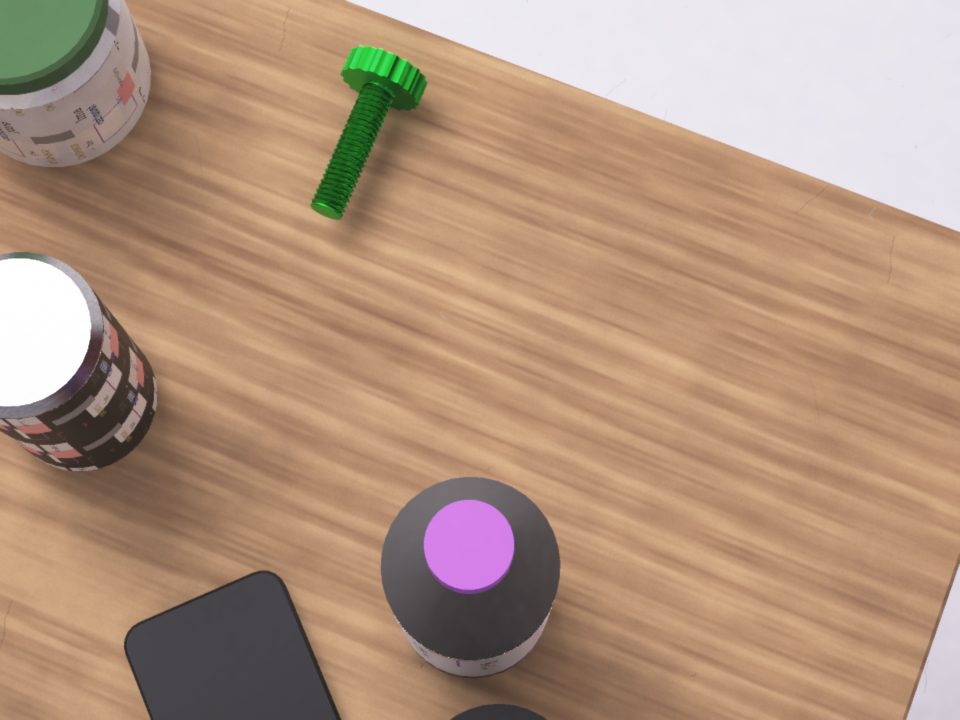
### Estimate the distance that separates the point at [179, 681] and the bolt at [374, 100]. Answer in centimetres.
27.1

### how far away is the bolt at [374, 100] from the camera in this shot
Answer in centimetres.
79.1

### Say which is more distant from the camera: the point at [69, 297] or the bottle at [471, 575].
point at [69, 297]

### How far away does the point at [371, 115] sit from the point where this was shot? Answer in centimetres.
78.9

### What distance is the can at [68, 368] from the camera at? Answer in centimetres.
66.2

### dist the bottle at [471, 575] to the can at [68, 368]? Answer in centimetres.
18.7

